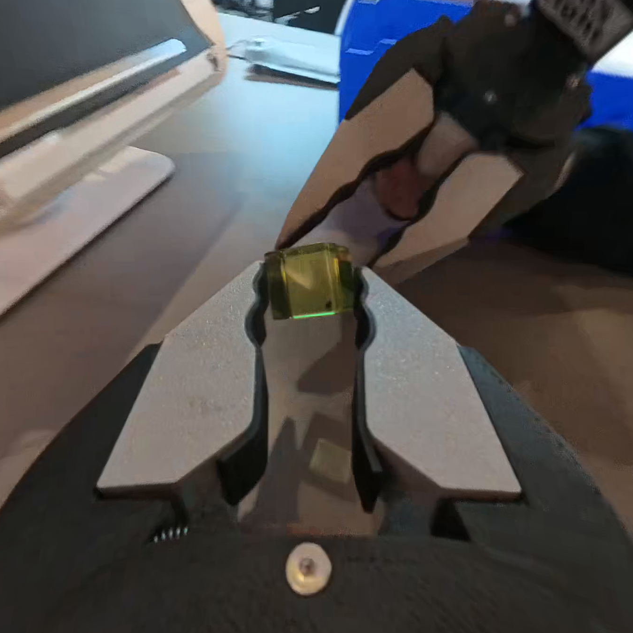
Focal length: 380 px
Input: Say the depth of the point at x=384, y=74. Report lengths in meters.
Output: Maybe 0.166 m.
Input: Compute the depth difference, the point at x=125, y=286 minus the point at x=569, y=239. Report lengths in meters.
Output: Roughly -0.043 m.
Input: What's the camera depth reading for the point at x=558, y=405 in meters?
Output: Its depth is about 0.209 m.
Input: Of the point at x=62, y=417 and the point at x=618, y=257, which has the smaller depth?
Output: The closer one is the point at x=62, y=417.
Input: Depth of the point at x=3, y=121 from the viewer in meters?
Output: The point at x=3, y=121 sits about 0.154 m away.
